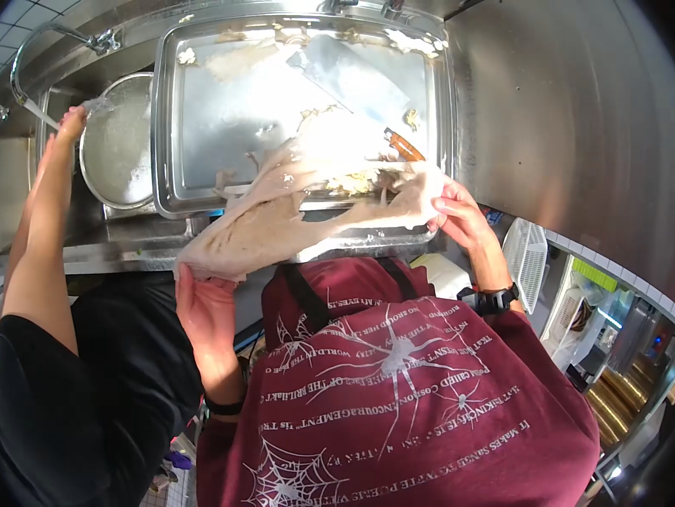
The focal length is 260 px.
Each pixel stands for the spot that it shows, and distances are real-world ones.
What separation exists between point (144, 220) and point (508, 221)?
5.336ft

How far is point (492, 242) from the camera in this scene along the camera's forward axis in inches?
14.14

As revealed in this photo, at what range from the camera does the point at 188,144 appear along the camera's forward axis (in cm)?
38.6

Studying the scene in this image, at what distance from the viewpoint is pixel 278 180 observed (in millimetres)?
431

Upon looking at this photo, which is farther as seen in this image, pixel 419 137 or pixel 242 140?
pixel 419 137

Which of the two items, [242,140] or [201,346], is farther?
[242,140]

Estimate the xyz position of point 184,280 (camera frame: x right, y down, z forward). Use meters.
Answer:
(-0.174, 0.032, 0.259)

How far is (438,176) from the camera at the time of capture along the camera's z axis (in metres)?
0.34

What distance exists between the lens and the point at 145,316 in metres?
0.34

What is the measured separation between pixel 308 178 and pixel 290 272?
180 mm

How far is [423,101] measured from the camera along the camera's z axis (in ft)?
1.49

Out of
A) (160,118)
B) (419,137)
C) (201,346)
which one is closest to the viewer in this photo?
(201,346)

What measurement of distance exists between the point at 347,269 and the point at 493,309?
25.7cm

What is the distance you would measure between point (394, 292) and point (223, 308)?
10.21 inches

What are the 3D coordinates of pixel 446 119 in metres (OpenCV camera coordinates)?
(0.233, -0.277, 0.456)

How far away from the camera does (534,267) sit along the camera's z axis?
1.20 meters

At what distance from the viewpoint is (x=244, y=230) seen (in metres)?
0.32

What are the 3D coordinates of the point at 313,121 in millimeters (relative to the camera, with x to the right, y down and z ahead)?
(-41, -235, 422)

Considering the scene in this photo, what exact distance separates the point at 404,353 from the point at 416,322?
0.150 ft

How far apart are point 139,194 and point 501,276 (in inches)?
32.52

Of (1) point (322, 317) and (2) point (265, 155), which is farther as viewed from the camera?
(2) point (265, 155)

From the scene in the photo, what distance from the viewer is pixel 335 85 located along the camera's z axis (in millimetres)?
412

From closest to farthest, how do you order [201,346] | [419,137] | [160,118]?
[201,346] < [160,118] < [419,137]
